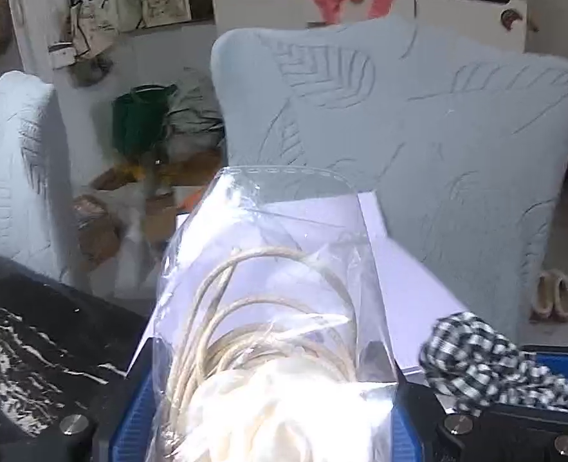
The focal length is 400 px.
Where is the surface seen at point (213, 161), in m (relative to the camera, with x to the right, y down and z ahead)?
(-0.325, -0.324, 1.792)

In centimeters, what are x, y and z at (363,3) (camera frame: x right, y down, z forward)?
(27.2, -75.3, 113.9)

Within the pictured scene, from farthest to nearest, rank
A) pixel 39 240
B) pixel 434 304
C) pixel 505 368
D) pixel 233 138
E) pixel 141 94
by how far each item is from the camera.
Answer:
pixel 141 94 → pixel 233 138 → pixel 39 240 → pixel 434 304 → pixel 505 368

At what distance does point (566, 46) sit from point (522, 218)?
2.242m

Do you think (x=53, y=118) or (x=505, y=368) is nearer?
(x=505, y=368)

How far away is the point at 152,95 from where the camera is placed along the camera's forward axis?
5.971ft

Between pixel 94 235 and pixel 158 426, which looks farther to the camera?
pixel 94 235

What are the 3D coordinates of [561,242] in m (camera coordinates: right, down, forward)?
(1.272, 0.040, 1.487)

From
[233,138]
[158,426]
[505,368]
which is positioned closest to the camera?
[158,426]

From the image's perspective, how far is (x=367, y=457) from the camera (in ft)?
0.268

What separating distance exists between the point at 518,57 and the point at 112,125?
6.282 feet

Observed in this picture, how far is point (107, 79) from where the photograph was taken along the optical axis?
1.817 meters

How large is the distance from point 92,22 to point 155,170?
0.834 meters

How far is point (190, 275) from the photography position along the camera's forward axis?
0.100 meters

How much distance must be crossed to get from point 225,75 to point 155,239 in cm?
115.0

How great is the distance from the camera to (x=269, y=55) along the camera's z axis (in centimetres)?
43.8

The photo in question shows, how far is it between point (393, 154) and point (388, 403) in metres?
0.374

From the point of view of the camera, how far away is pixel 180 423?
8.8 cm

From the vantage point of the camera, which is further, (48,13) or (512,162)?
(48,13)

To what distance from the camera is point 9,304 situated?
34.4cm

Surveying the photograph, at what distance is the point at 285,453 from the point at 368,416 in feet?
0.074

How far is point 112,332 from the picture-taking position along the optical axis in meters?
0.313

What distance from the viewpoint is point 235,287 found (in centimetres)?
9.9
